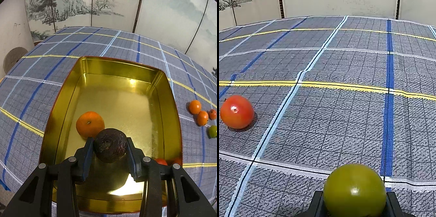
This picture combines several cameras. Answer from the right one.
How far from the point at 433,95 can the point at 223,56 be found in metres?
0.37

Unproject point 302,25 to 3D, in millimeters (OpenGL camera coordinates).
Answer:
(-60, 194, -435)

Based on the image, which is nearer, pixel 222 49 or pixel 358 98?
pixel 358 98

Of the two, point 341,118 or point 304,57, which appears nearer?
point 341,118

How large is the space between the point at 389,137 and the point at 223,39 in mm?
502

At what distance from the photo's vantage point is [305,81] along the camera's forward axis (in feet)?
0.77

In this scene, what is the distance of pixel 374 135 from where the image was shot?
0.16 meters

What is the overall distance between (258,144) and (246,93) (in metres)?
0.09

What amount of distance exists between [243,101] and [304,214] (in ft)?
0.42

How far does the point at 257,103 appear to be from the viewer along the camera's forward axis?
8.40 inches

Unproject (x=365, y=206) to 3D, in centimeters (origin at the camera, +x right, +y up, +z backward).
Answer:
(1.8, -4.8, -8.8)

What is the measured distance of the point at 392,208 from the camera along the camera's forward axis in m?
0.09

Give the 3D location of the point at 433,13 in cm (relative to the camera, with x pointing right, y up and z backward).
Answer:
(39.0, 39.7, -63.9)

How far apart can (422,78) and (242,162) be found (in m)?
0.22

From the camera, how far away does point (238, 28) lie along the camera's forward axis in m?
0.53

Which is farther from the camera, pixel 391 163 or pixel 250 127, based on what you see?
pixel 250 127

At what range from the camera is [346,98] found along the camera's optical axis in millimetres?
202

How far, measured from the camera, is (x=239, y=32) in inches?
19.31

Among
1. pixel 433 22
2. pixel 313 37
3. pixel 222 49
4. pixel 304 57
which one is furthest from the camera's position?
pixel 433 22

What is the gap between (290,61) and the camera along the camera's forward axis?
0.929ft

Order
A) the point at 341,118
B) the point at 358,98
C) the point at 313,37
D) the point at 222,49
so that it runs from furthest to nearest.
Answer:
1. the point at 222,49
2. the point at 313,37
3. the point at 358,98
4. the point at 341,118

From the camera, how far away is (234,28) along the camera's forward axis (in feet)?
1.78

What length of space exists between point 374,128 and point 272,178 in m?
0.09
